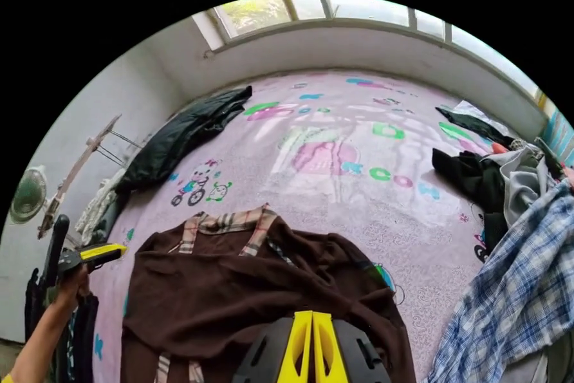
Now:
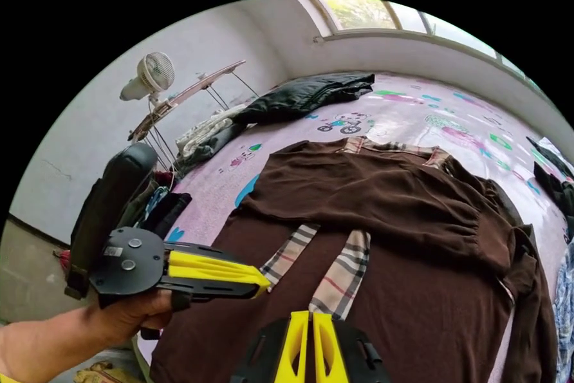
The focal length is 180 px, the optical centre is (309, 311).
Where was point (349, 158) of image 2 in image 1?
[179, 264]
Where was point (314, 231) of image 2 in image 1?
[168, 361]
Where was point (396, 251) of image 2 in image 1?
[219, 378]
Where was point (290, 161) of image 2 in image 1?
[146, 265]
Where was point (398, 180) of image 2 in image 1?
[213, 292]
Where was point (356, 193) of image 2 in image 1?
[184, 320]
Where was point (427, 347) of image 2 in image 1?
out of view
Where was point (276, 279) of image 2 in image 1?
out of view
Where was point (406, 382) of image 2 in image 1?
out of view
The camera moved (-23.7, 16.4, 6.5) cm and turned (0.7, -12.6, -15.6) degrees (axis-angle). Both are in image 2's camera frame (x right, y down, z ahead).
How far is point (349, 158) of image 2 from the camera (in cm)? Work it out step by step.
Same point in image 1: (179, 264)
Lens distortion: too large to triangulate
Depth ≈ 29.0 cm
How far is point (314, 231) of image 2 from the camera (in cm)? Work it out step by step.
Same point in image 1: (168, 361)
Lens distortion: too large to triangulate
Depth ≈ 27.8 cm
